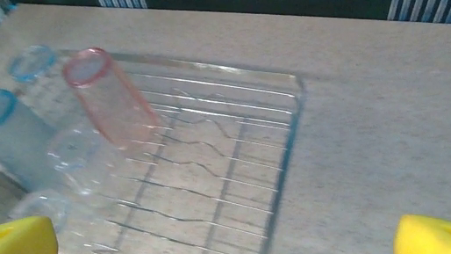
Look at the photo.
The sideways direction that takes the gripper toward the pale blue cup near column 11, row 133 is left.
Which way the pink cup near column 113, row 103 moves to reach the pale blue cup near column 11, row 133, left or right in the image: left.
